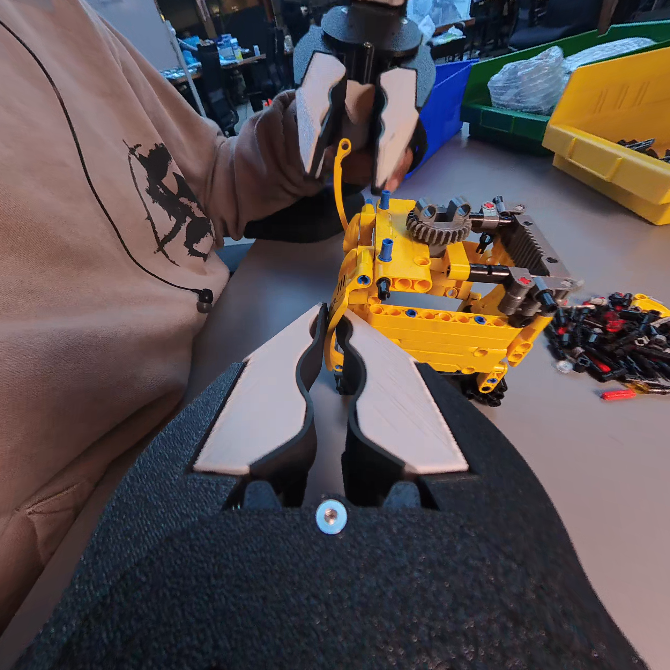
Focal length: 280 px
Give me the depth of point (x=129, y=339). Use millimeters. 199 millimetres
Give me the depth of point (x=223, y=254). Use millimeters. 400 millimetres
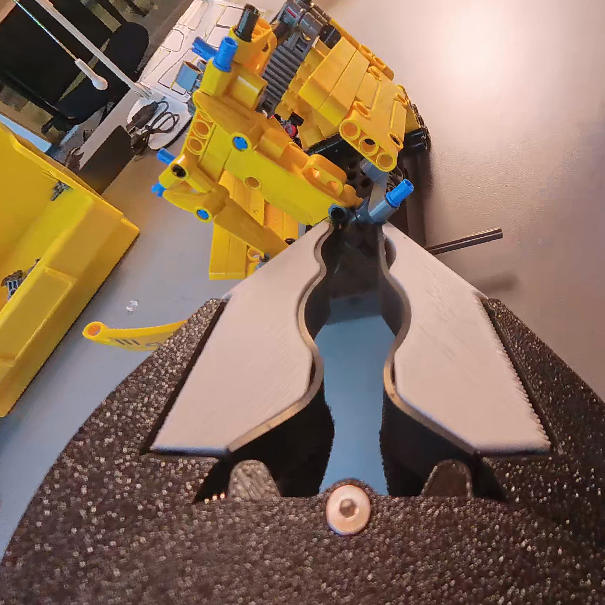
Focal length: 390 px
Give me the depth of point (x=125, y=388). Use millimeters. 81 millimetres
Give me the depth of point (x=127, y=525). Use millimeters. 61 millimetres
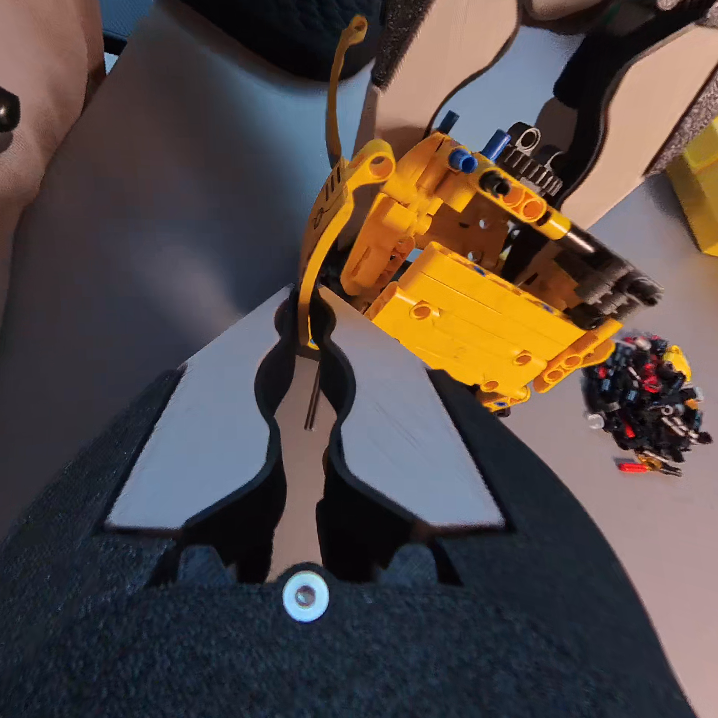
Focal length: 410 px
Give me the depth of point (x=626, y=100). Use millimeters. 125 millimetres
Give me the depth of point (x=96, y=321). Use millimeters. 160 millimetres
